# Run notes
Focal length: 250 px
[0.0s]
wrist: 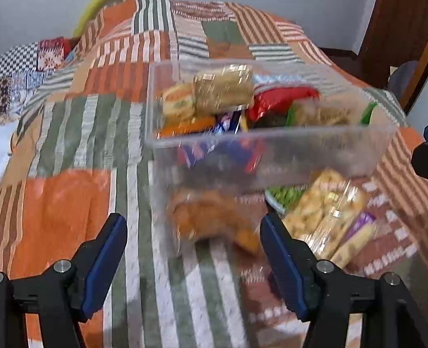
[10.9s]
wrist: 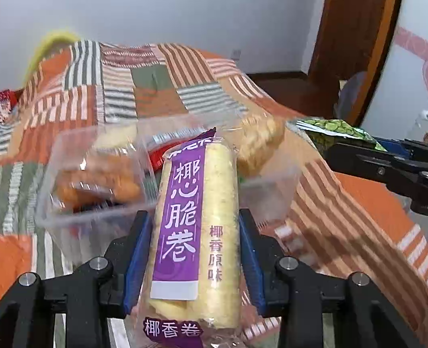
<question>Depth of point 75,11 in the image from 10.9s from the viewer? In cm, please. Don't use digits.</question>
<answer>One hundred centimetres</answer>
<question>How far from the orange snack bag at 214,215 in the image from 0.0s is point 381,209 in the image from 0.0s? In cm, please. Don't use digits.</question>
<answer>Twenty centimetres</answer>
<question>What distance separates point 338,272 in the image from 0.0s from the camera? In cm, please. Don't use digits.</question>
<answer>Seven centimetres</answer>
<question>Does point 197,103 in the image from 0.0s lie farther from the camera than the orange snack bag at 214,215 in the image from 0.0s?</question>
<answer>Yes</answer>
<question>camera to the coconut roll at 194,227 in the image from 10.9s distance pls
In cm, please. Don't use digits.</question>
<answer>Eleven centimetres</answer>
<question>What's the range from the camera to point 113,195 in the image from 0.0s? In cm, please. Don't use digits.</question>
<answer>Twenty-three centimetres</answer>
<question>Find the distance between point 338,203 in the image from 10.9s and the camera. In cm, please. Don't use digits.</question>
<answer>Thirty-one centimetres</answer>
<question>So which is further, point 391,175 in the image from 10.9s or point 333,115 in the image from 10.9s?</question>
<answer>Point 333,115 in the image from 10.9s</answer>
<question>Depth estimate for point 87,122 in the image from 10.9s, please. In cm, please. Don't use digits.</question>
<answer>Forty-five centimetres</answer>
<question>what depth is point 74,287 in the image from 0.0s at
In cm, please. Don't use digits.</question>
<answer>Six centimetres</answer>
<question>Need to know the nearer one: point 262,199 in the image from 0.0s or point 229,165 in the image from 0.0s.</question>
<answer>Point 229,165 in the image from 0.0s</answer>
